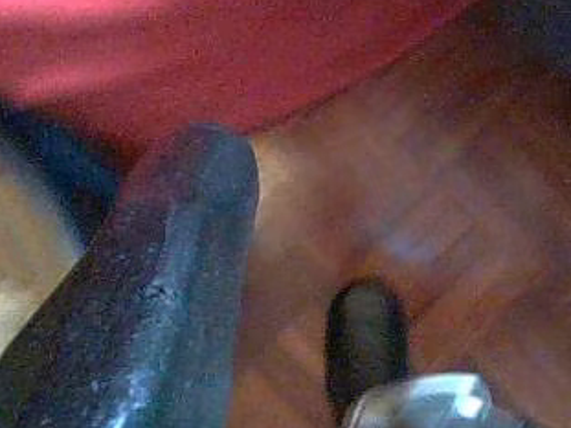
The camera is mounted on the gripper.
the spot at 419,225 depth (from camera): 65.3cm
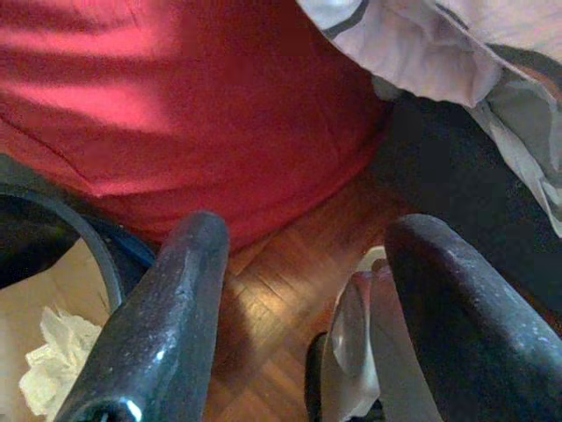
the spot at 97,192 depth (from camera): 30.7cm
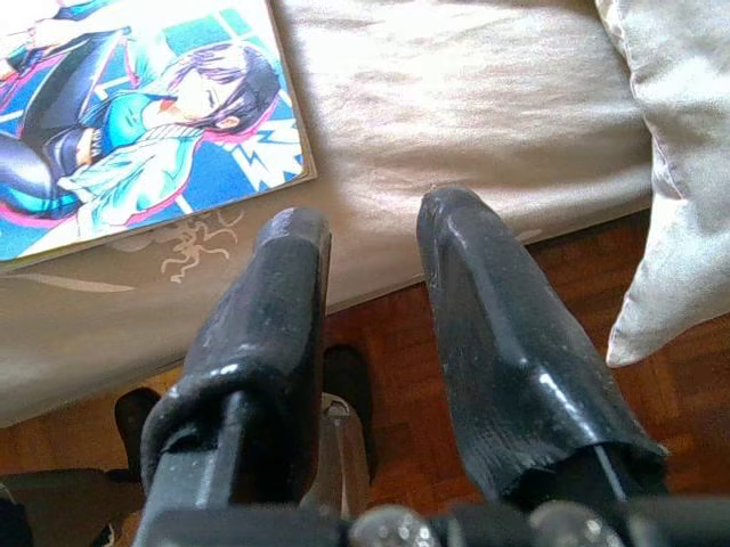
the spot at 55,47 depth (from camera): 23.8cm
